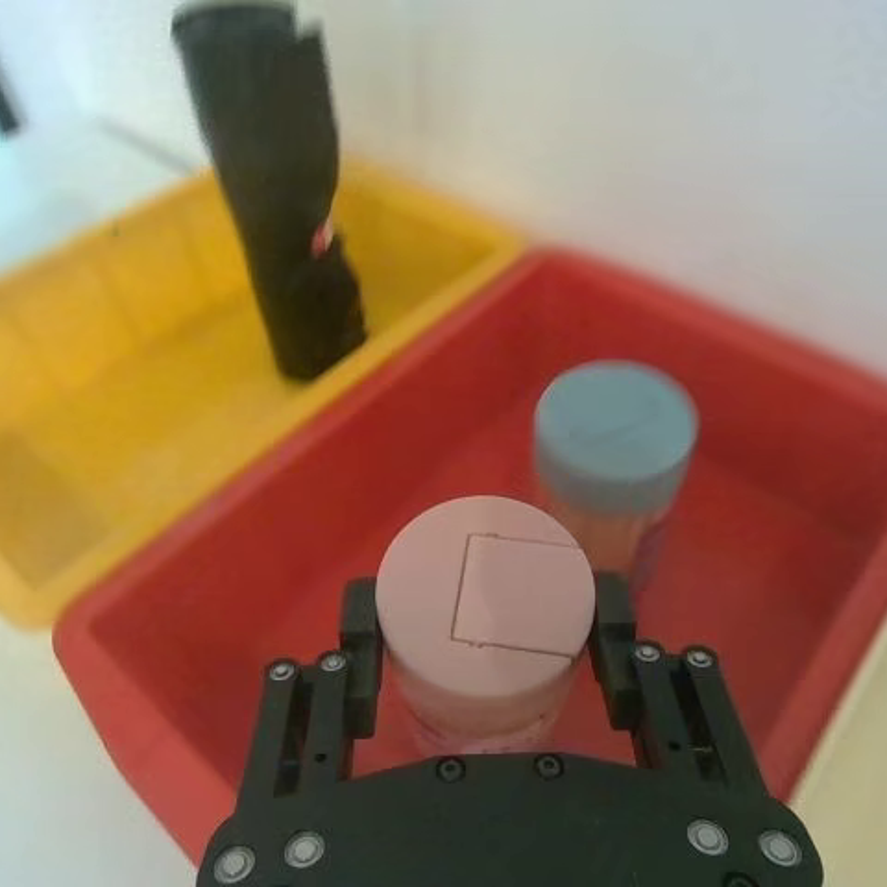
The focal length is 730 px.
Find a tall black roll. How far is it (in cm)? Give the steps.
Location: (279, 187)
Edge pixels: (226, 200), (339, 166)
Apparent size = √((339 − 226)² + (200 − 166)²) = 118 px
Actual size ≈ 4.7 cm
Distance = focal length × actual size / apparent size = 730 × 4.7 / 118 = 29.1 cm
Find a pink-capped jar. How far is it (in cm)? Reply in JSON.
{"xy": [481, 595], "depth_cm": 15.7}
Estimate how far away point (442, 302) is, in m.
0.286
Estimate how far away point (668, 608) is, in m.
0.261
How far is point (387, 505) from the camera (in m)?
0.290
